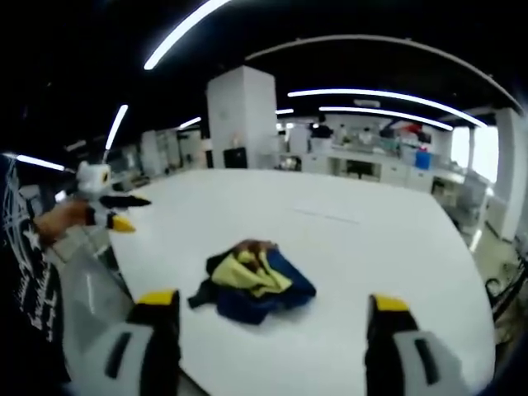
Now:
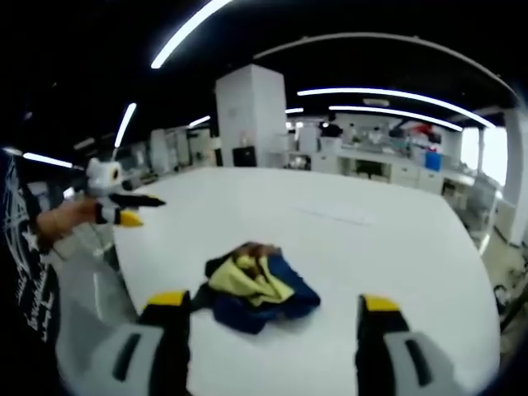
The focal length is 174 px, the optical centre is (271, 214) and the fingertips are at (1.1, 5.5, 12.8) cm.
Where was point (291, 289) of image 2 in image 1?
[289, 280]
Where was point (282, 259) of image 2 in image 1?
[279, 253]
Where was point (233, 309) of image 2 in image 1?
[236, 302]
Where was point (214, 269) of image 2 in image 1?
[215, 265]
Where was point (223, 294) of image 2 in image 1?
[226, 288]
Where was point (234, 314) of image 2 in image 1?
[237, 307]
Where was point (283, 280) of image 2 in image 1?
[282, 272]
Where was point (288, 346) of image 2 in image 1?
[288, 335]
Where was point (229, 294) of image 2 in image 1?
[232, 288]
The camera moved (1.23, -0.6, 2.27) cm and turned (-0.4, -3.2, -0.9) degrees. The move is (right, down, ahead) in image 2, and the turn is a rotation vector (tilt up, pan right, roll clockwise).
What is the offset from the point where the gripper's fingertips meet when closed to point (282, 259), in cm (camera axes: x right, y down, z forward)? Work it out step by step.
Match in image 1: (279, 253)
Lens distortion: small
Without the rotation = (279, 253) rotated by (0.4, 3.2, 0.9) degrees = (288, 252)
Parallax in y = 252 - 259 = -7 px, too small to triangulate
Depth by eye: about 27.6 cm
Right of the camera: about 1.9 cm
Down from the camera: about 7.4 cm
From the fingertips = (right, down, depth) - fingertips = (1.9, 7.4, 27.6) - (1.1, 5.5, 12.8) = (0.8, 1.9, 14.8) cm
Is that point where the fingertips would close? no
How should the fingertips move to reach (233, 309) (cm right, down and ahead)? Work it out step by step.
Match in image 1: (236, 302)
Lens distortion: large, but it has little effect on this depth
Without the rotation = (236, 302) rotated by (0.4, 3.2, 0.9) degrees = (245, 299)
Parallax in x = 245 - 233 = 12 px
Pixels from centre = 245 - 271 = -26 px
Depth = (focal length * move right - pixels from centre * move ahead) / parallax = (174 * 1.23 - (-26) * 2.27) / 12 = (214.02 - (-59.02)) / 12 = 273.04 / 12 = 22.8 cm
Right of the camera: about -5.6 cm
Down from the camera: about 14.3 cm
From the fingertips = (right, down, depth) - fingertips = (-5.6, 14.3, 22.8) - (1.1, 5.5, 12.8) = (-6.7, 8.8, 10.0) cm
Is that point where the fingertips would close? no
